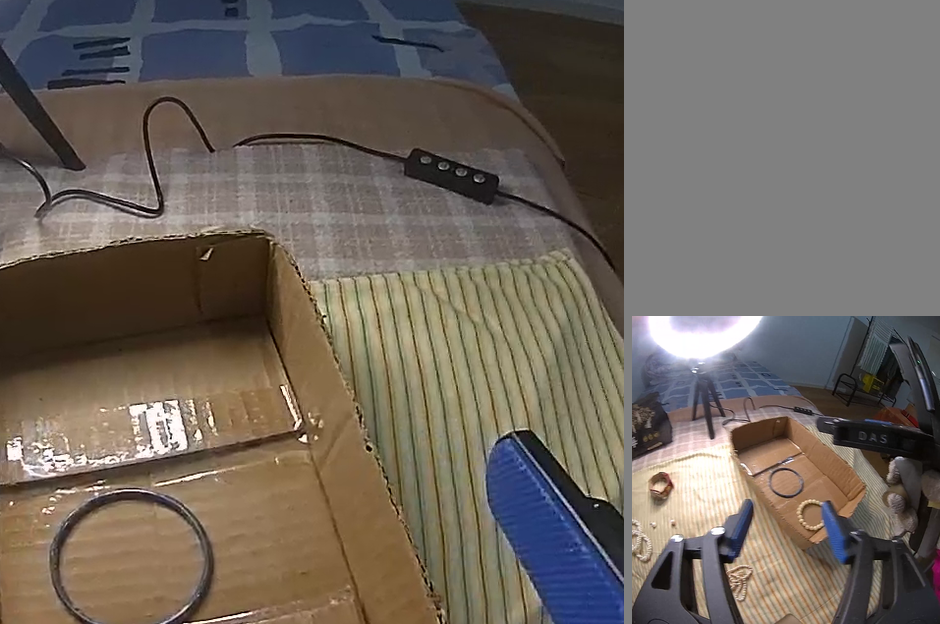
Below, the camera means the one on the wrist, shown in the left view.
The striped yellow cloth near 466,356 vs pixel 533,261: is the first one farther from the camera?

no

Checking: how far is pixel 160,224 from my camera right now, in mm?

approx. 387 mm

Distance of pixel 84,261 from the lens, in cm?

approx. 27.8 cm

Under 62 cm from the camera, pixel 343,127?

yes

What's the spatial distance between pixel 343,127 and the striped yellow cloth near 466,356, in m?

approx. 0.234 m

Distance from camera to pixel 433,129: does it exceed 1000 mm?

no

